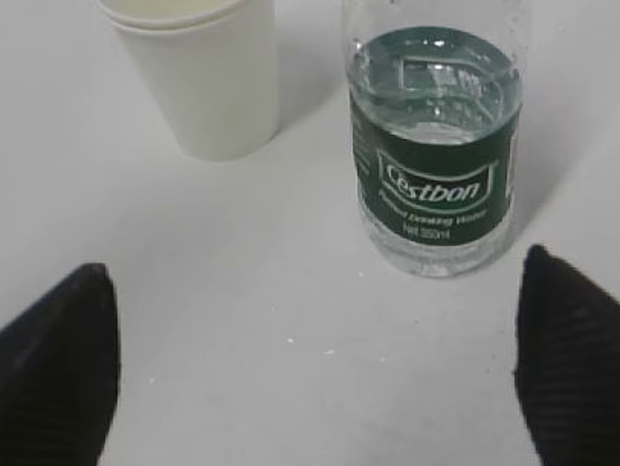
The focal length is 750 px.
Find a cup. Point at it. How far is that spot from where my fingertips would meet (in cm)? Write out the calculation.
Where the fingertips would meet: pixel (316, 307), depth ≈ 12.1 cm
Cup: pixel (200, 42), depth ≈ 29.2 cm
Forward = object depth − fingertip depth = 29.2 − 12.1 = 17.1 cm
Right of the fingertips ≈ -4.7 cm
Down from the fingertips ≈ -6.8 cm
Total distance = √(forward² + right² + down²) = √(17.1² + (-4.7)² + (-6.8)²) = 19.0 cm
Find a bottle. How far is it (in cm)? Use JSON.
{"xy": [435, 93], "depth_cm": 22.9}
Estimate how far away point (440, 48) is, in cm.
22.3
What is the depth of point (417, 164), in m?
0.241
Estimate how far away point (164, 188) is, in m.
0.346
